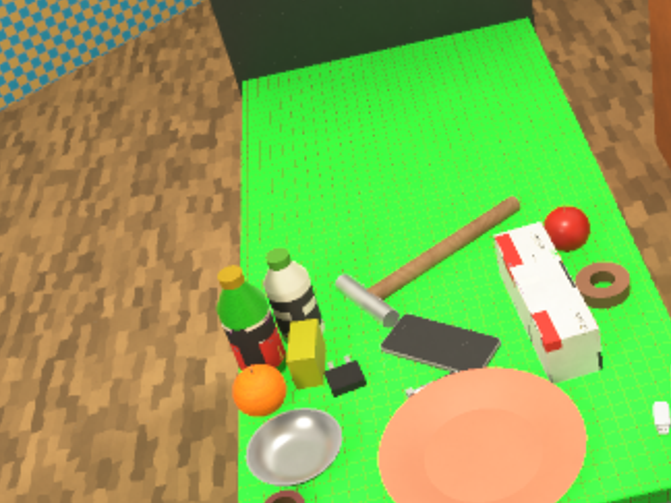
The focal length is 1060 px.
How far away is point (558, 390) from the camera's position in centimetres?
120.0

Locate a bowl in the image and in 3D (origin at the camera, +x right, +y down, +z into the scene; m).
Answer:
[295, 448], at (-0.046, 0.229, 1.251)

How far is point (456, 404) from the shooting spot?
48.69 inches

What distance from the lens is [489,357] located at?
1.284m

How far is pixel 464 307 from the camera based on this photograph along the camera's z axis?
4.508 feet

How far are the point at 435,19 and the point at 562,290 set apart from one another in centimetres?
82.9

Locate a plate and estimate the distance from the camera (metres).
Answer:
[481,450], 1.181 metres

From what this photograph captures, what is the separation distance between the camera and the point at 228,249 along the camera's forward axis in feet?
9.052

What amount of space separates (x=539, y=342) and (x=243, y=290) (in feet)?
1.171

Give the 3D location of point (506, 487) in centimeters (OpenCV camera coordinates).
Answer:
(18.3, 25.4, 113.4)

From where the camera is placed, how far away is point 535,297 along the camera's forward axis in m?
1.256

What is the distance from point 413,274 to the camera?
55.99 inches

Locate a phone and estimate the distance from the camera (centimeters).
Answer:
(440, 344), 132.0 centimeters

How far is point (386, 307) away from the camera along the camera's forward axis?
137.0 centimetres

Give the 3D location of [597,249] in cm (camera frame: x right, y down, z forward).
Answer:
(35.0, -0.3, 140.1)
